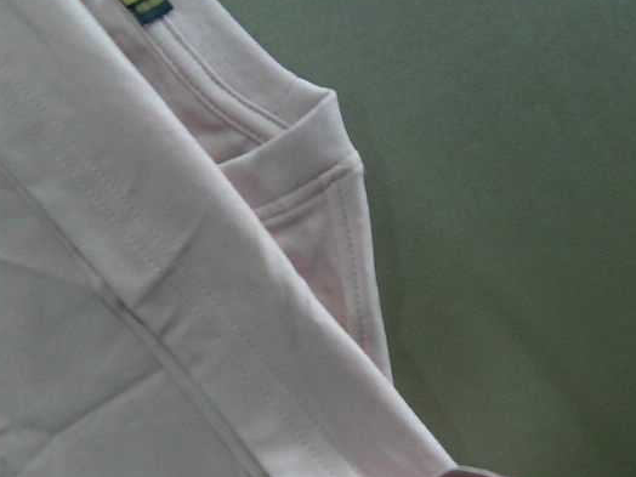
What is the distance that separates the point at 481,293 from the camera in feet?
0.547

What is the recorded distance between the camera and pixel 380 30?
0.568 ft

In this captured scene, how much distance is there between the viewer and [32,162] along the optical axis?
166 millimetres

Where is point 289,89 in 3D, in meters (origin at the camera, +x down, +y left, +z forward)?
(-0.045, 0.009, 0.169)

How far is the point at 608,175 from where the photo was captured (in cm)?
17.0

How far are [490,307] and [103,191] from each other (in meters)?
0.119

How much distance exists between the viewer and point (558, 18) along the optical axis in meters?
0.173

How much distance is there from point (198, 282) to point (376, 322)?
5.3cm

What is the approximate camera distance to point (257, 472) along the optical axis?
16.2cm

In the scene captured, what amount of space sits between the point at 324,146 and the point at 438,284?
0.175ft

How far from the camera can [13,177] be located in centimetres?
16.6

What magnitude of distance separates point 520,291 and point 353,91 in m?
0.078

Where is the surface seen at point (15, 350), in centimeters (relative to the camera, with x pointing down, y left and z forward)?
(3.3, 8.9, 16.3)

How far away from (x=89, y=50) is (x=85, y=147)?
28 mm

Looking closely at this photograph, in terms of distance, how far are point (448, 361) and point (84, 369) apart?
107mm

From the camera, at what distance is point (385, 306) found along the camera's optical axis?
167 mm

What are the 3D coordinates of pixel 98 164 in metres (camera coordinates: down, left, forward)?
(-0.021, 0.063, 0.163)

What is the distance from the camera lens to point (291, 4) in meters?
0.174
